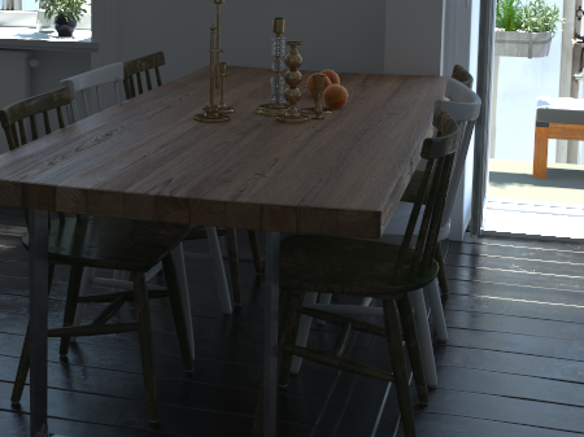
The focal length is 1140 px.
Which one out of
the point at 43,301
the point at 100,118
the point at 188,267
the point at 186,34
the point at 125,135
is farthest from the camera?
the point at 186,34

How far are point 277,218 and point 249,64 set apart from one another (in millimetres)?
2508

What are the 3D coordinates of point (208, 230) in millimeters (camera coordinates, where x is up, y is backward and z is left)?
(-38, -3844, 280)

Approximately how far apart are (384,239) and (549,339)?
0.82 metres

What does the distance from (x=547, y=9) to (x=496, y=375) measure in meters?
3.27

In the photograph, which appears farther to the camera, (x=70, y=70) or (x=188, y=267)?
(x=70, y=70)

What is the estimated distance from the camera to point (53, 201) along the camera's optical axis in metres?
2.65

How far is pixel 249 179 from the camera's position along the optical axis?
2.76 meters

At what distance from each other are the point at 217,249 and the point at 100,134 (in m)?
0.77

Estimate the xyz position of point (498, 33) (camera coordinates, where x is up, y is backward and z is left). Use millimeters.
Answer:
(1004, -6223, -1117)

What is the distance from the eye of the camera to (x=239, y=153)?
3.05m

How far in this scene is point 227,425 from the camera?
3126mm

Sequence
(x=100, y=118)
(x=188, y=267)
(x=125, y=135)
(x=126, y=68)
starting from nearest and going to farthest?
(x=125, y=135) < (x=100, y=118) < (x=126, y=68) < (x=188, y=267)

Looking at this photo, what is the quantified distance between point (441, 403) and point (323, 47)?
1.99 metres

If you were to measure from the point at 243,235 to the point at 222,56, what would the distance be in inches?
31.0

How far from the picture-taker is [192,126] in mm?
3414

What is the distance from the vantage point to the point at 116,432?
3055mm

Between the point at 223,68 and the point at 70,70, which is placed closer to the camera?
the point at 223,68

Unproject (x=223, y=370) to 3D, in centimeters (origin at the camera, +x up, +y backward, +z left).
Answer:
(-45, -349, 21)

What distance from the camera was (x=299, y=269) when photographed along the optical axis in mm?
2993

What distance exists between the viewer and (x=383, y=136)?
3317 mm

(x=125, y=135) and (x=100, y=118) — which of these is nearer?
(x=125, y=135)

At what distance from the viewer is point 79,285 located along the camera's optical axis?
343 cm
